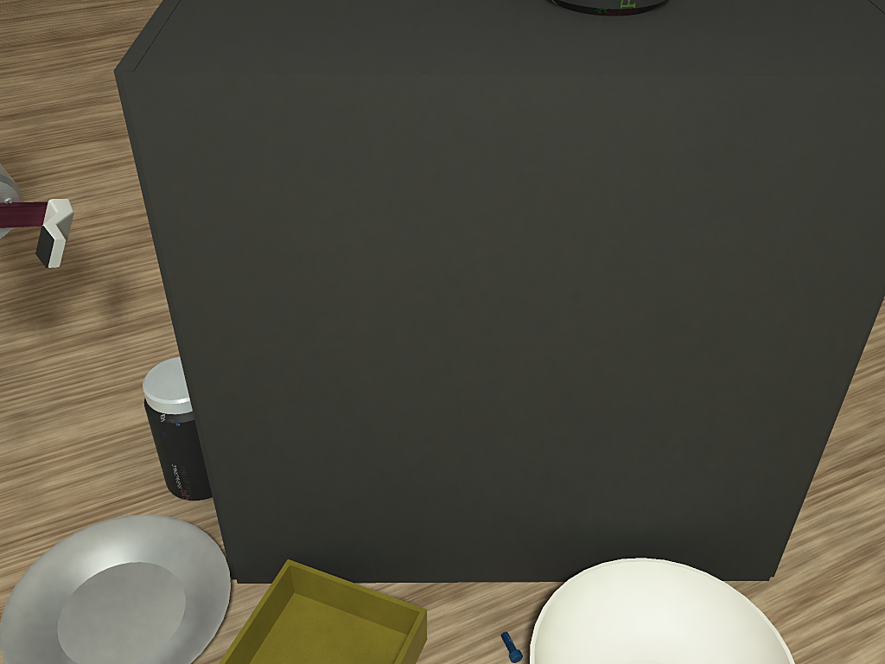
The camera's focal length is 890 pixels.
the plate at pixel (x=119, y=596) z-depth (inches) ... 26.5
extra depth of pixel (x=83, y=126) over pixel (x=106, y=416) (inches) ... 18.5
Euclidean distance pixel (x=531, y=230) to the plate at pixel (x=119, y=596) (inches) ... 16.9
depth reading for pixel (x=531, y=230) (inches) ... 19.3
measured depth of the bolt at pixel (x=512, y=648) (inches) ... 25.1
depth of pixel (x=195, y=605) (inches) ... 26.0
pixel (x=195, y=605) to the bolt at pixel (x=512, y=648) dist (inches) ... 9.3
